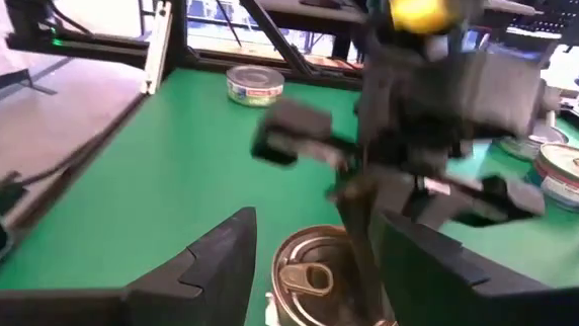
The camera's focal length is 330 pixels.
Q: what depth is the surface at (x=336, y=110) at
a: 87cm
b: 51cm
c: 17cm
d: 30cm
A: b
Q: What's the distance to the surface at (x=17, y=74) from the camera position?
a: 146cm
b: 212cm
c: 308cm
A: b
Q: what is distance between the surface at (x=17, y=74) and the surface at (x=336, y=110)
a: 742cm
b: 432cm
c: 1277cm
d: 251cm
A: d
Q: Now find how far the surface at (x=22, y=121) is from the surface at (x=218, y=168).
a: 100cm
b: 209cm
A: b
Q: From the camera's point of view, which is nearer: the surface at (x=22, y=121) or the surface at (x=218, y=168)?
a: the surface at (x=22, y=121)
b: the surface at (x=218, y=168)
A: b
